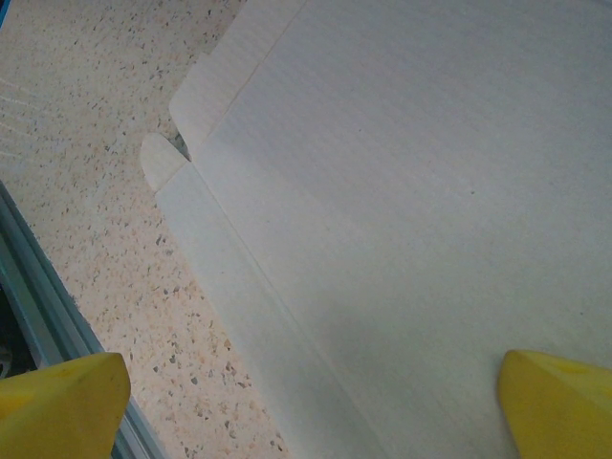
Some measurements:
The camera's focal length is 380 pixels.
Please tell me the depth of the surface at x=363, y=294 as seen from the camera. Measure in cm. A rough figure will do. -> Its depth is about 12 cm.
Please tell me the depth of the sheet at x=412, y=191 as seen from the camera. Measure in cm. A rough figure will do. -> Its depth is about 12 cm.
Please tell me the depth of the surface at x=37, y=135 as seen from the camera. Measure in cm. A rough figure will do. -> Its depth is about 30 cm.
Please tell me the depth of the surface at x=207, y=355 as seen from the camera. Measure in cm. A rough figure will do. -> Its depth is about 16 cm.
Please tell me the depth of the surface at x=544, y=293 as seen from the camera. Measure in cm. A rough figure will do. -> Its depth is about 10 cm.
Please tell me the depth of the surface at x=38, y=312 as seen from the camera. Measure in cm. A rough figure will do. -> Its depth is about 25 cm.
